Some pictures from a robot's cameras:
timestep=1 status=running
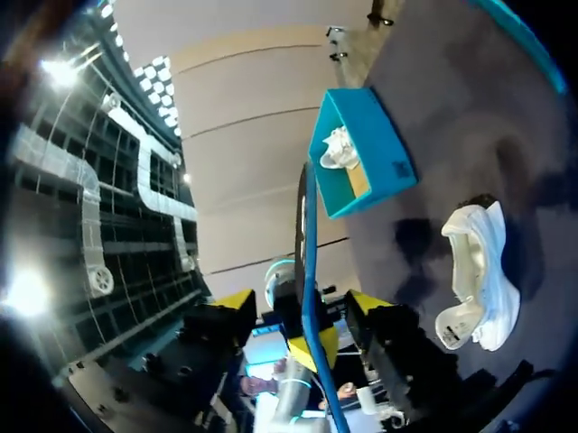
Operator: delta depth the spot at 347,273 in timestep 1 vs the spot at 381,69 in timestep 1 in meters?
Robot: 1.52 meters
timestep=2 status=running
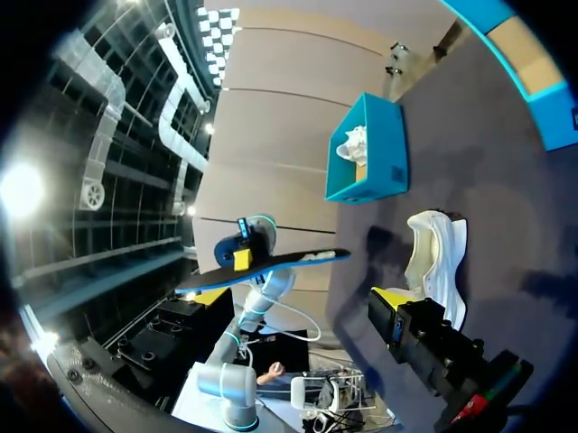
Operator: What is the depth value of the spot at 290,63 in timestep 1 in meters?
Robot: 1.52 meters
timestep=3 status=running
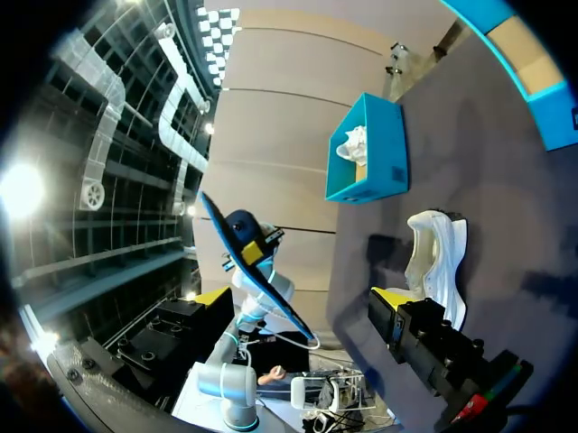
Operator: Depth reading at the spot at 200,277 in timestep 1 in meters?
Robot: 6.06 meters
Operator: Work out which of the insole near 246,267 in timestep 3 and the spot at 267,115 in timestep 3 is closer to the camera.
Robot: The insole near 246,267 in timestep 3
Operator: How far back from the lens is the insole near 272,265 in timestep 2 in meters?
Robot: 0.25 meters
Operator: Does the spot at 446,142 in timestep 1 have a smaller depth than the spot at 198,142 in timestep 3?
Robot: Yes
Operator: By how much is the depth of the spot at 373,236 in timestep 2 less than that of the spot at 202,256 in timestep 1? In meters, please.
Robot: 0.93 meters
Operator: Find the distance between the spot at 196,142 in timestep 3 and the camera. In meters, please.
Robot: 5.64 meters
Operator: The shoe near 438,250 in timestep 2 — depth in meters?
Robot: 0.26 meters
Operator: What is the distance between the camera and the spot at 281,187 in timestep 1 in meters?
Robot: 1.91 meters
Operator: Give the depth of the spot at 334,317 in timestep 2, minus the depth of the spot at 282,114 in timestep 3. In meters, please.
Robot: -0.86 meters
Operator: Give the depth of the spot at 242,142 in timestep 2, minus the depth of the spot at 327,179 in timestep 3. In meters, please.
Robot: 0.99 meters
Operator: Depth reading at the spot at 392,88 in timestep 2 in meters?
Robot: 1.64 meters
